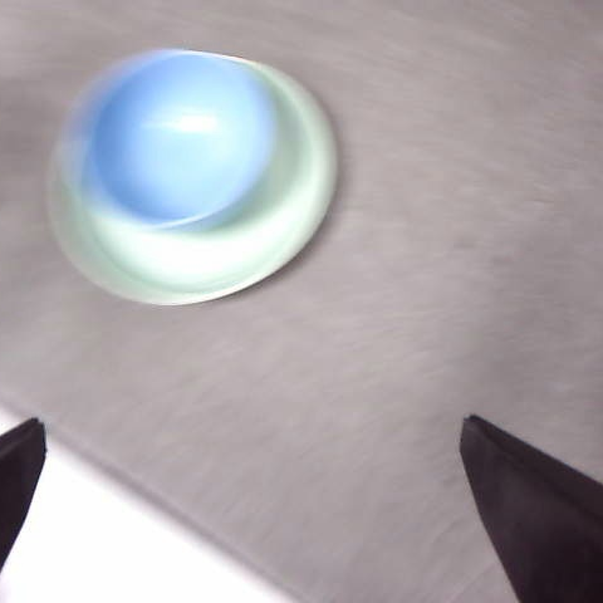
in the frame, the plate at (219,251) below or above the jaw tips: above
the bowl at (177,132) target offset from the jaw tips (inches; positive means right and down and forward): -2.2, -1.4, 13.4
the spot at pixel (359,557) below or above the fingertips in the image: below
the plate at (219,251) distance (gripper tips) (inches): 11.5
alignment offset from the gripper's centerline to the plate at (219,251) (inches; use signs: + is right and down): -1.0, 1.7
